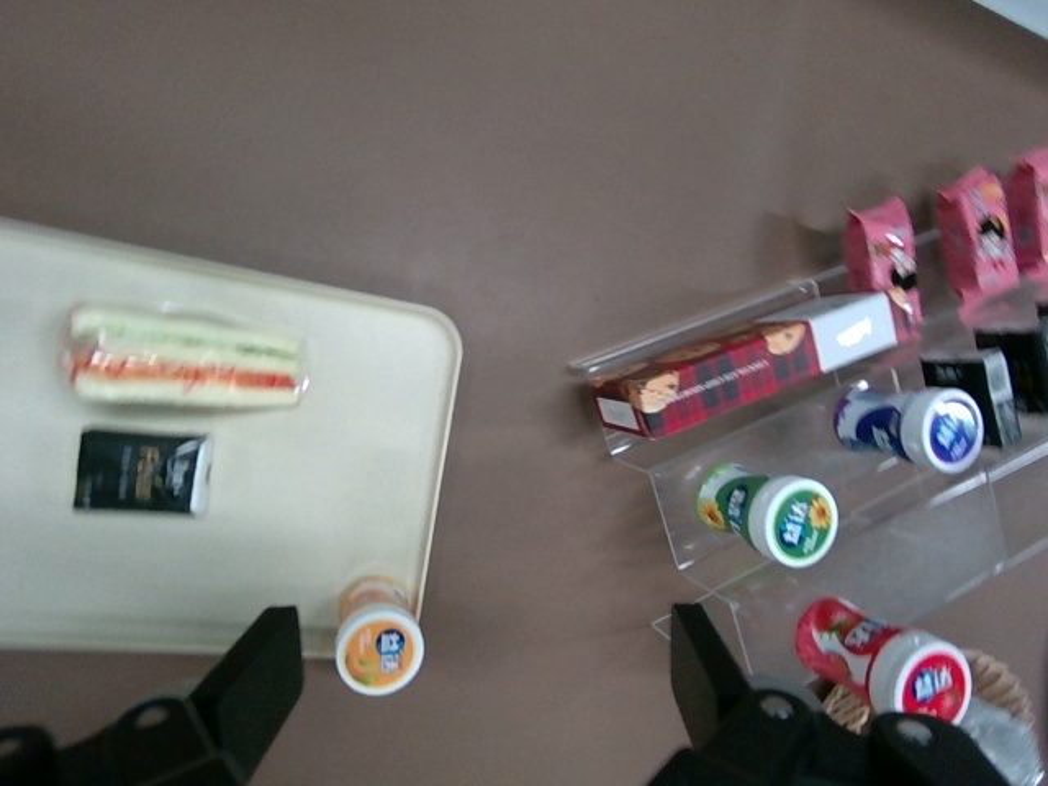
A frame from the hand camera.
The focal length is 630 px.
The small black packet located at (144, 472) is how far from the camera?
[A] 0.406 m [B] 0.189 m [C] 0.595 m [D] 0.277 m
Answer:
[A] 0.406 m
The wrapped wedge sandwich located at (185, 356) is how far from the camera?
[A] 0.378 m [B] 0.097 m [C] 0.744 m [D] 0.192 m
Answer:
[A] 0.378 m
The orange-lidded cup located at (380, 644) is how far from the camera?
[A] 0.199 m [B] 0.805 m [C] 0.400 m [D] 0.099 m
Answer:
[C] 0.400 m
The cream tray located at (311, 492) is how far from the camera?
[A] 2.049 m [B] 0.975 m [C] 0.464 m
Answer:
[C] 0.464 m
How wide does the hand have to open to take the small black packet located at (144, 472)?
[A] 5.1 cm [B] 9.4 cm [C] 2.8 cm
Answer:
[A] 5.1 cm
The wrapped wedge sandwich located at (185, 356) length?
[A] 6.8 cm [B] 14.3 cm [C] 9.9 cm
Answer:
[B] 14.3 cm
